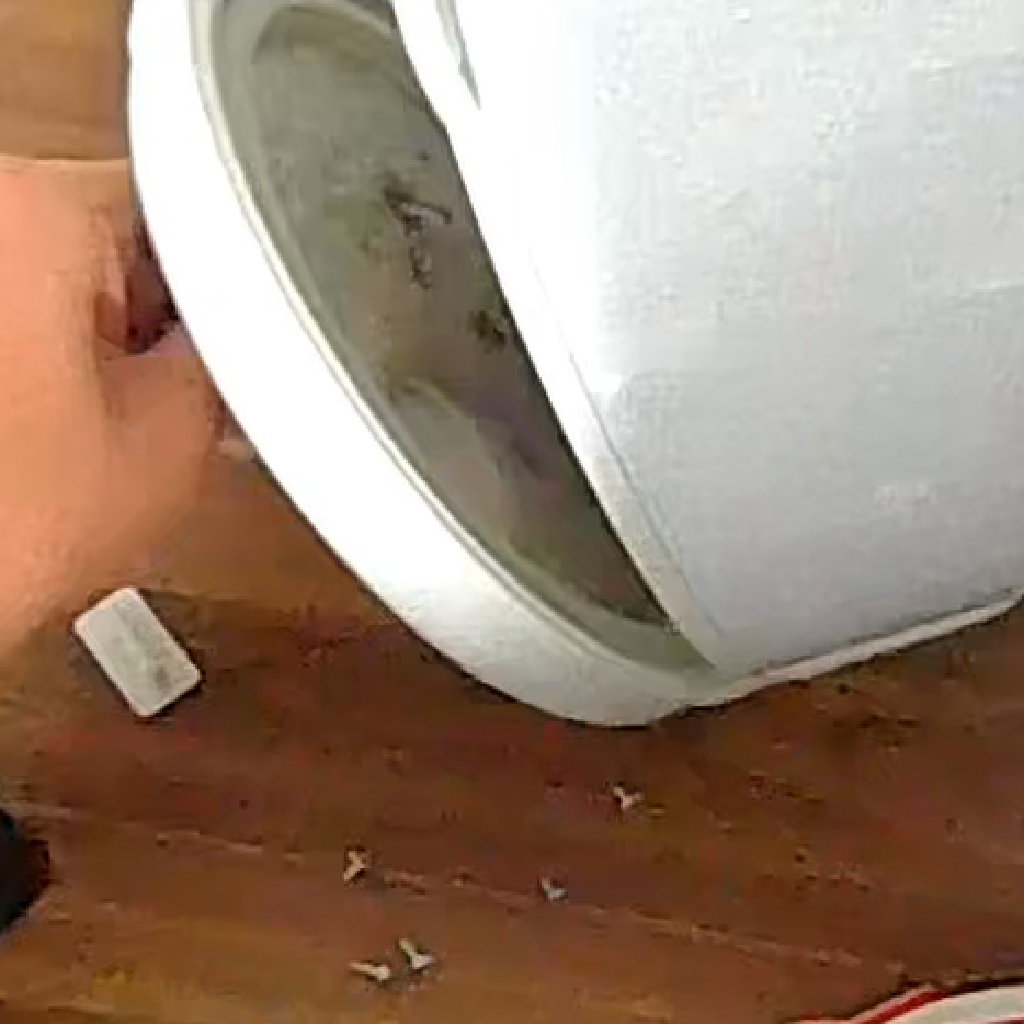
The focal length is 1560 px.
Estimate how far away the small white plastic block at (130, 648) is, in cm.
43.2
